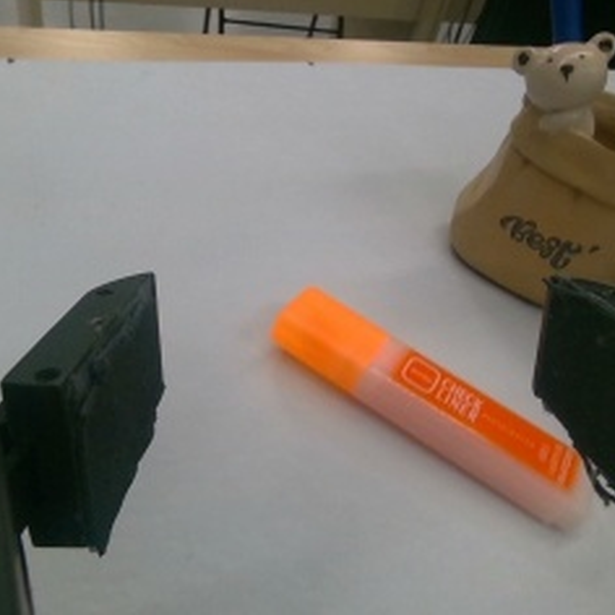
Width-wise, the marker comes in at 1.0 in.
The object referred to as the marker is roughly 4.5 in long.
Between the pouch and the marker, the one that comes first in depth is the marker.
